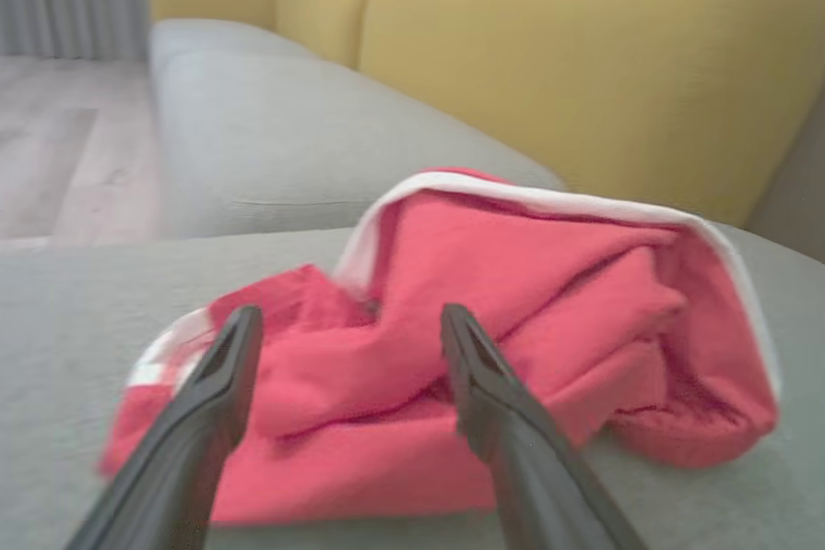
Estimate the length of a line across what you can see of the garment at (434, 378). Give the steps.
Real size ≈ 12.9 cm
Edge pixels: (411, 177), (450, 512)
Apparent size = √((450 - 411)² + (512 - 177)²) = 337 px
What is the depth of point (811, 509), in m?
0.18
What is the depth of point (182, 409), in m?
0.07
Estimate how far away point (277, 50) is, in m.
1.42
